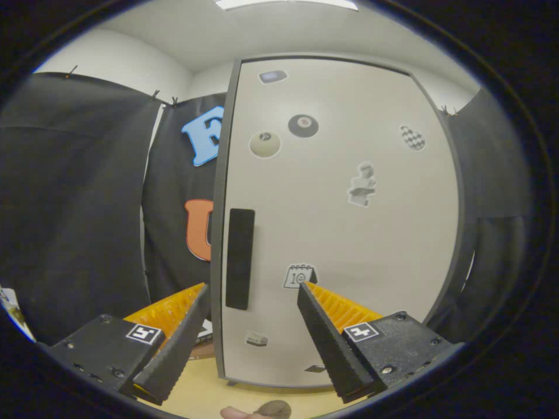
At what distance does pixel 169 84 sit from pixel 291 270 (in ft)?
7.141

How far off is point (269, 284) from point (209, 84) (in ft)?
7.252

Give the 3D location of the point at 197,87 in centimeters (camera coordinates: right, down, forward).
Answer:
(-82.2, -156.9, 153.9)

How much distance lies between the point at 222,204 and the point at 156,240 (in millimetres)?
765

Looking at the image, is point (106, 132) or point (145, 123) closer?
point (106, 132)

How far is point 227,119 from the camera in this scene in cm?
26.8

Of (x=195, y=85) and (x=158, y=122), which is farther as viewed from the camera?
(x=195, y=85)

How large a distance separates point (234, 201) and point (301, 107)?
0.620ft

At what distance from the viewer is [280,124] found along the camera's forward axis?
25.1 cm

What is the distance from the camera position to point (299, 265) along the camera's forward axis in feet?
0.771

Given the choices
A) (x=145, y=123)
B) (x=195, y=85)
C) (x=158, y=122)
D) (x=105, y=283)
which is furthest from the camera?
(x=195, y=85)

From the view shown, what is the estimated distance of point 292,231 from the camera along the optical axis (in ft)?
0.784

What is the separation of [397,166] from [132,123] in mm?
1150

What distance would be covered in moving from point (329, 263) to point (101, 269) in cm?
96.9

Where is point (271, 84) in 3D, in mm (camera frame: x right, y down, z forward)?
(-3, -246, 261)

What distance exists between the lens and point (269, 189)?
248 mm

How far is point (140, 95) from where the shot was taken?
69.6cm

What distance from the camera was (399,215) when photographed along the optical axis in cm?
21.6

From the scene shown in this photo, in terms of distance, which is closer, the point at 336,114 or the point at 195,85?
the point at 336,114

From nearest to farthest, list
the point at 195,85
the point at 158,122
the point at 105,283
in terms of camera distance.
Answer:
1. the point at 105,283
2. the point at 158,122
3. the point at 195,85

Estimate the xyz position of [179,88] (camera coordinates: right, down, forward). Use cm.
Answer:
(-97.8, -152.3, 142.4)

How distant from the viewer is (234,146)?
0.857ft

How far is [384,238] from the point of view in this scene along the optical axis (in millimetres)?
218
